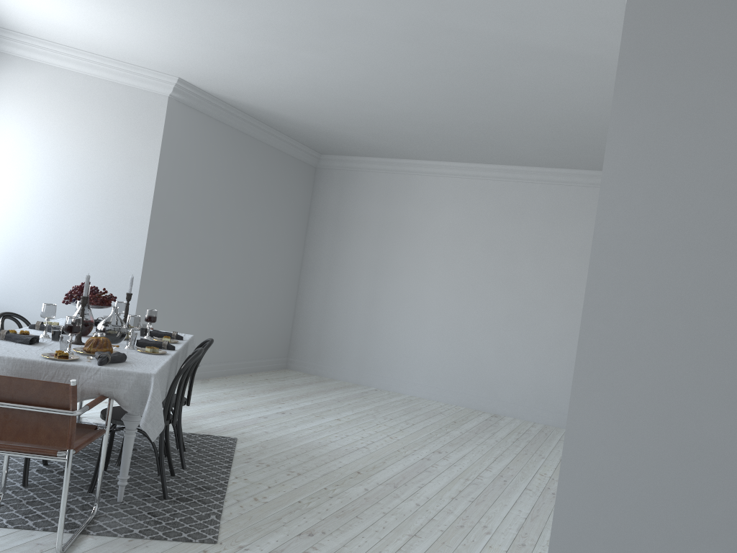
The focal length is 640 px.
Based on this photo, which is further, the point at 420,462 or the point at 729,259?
the point at 420,462

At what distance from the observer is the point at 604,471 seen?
1974mm

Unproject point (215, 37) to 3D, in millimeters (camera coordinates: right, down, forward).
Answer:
(-1291, -2019, 5386)

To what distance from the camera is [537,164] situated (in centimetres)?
835

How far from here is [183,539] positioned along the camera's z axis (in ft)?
11.0

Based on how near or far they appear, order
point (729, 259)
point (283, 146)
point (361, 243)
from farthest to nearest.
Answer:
1. point (361, 243)
2. point (283, 146)
3. point (729, 259)

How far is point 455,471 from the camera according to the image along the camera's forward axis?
214 inches

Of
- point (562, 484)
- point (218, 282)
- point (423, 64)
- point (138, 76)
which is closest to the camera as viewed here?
point (562, 484)

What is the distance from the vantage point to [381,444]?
19.7 feet

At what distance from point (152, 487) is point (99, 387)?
1.07 m

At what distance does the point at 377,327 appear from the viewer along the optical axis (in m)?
9.38

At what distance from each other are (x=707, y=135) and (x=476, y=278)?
22.8ft

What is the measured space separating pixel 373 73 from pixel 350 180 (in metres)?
4.02

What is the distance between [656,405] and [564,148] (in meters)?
5.89

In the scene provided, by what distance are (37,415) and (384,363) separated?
660 centimetres

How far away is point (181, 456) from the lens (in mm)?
4456

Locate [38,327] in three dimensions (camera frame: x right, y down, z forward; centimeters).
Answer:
(-222, 34, 429)

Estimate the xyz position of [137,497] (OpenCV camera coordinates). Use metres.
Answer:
(-1.38, 1.32, 3.82)

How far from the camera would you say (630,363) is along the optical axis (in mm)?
1967

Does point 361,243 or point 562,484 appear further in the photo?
point 361,243

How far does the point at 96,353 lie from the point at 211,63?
3.59m

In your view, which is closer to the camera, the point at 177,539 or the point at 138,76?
the point at 177,539

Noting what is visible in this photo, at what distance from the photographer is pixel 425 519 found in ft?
13.7
